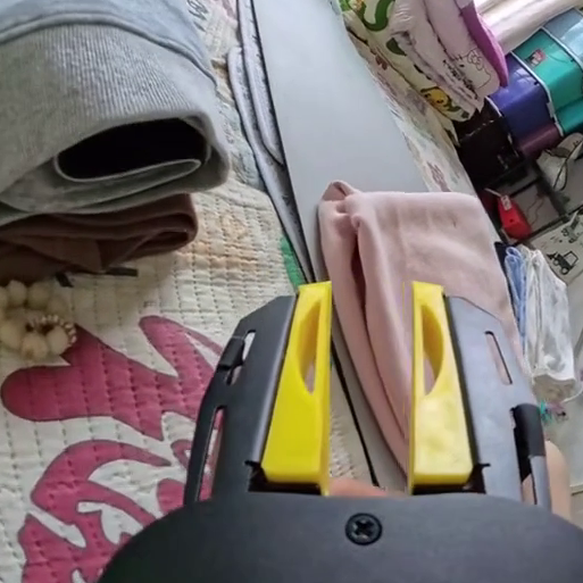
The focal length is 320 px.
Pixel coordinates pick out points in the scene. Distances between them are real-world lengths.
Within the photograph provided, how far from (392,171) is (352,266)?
1.282 feet

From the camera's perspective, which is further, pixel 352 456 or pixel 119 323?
pixel 352 456

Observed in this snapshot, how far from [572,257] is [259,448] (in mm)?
2870

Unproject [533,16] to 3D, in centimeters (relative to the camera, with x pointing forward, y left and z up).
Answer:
(125.1, -153.7, 195.7)

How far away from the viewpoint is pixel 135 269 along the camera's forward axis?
232 mm

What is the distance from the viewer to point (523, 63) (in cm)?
147.4

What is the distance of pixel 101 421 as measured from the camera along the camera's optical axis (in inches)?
6.23

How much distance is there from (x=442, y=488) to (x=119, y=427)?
0.173 metres

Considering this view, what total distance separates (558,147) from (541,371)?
220.9cm

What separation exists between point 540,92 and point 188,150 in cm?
242.2

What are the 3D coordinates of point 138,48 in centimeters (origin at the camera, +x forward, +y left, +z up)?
(13.8, 9.4, 12.9)

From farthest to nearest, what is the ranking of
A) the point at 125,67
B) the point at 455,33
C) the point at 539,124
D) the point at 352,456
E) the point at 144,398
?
the point at 539,124, the point at 455,33, the point at 352,456, the point at 144,398, the point at 125,67

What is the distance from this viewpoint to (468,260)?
1.283 feet

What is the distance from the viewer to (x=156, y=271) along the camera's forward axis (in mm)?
243

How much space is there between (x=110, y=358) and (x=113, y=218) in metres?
0.087

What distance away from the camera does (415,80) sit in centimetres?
128.7

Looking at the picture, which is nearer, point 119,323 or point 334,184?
point 119,323

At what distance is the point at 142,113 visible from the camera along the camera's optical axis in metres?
0.128

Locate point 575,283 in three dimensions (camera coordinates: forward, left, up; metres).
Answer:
(1.888, -2.261, 0.047)

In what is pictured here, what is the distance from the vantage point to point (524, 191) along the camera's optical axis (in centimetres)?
222.3

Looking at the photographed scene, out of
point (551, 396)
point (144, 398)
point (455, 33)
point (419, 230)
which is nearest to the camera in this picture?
point (144, 398)

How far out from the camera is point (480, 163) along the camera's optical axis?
78.27 inches
